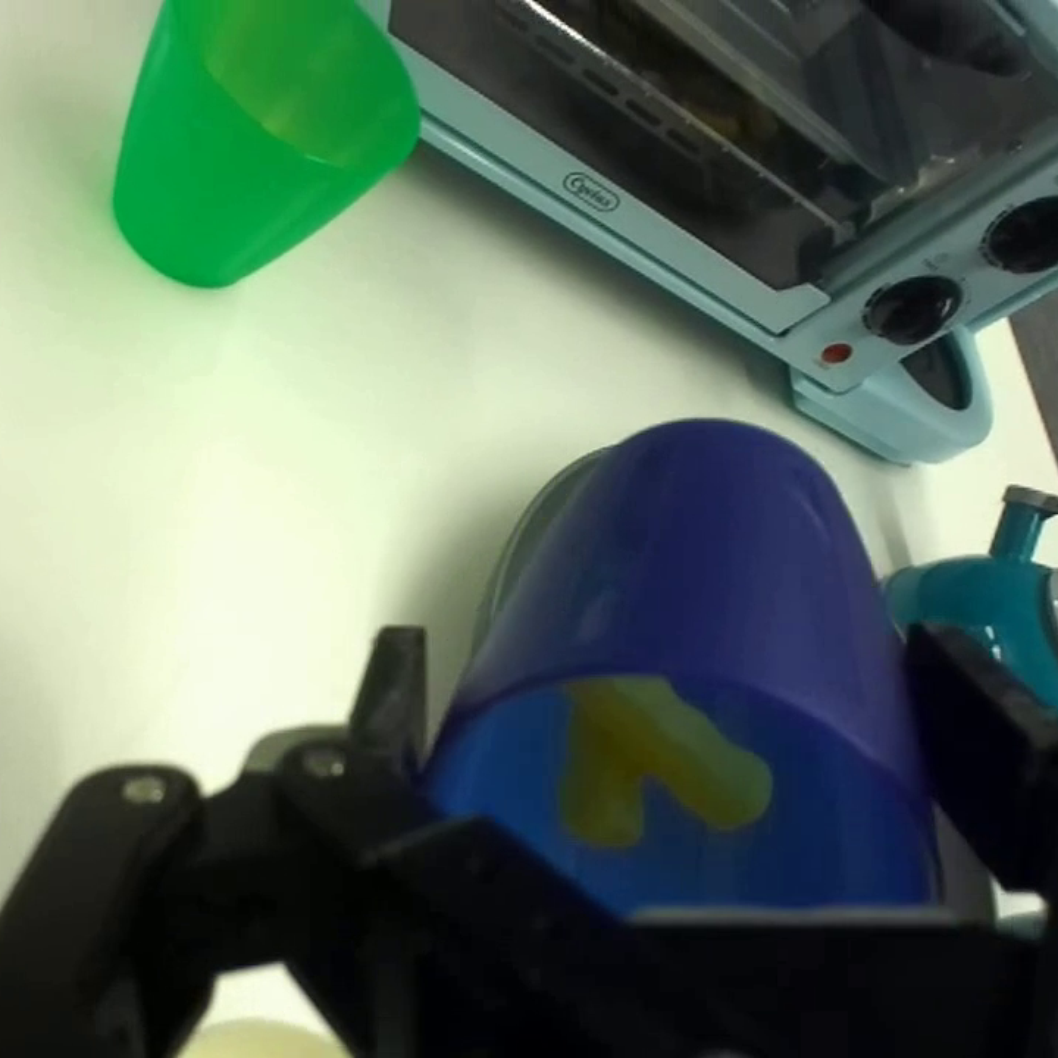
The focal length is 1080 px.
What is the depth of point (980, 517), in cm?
66.5
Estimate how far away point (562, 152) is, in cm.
43.7
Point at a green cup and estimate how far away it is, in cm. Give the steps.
Location: (249, 130)
Endpoints: (122, 143), (413, 143)
Apparent size = 413 − 122 = 291 px
Actual size ≈ 8.5 cm
Distance from the camera = focal length × actual size / apparent size = 1080 × 8.5 / 291 = 31.5 cm
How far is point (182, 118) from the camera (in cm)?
29.2
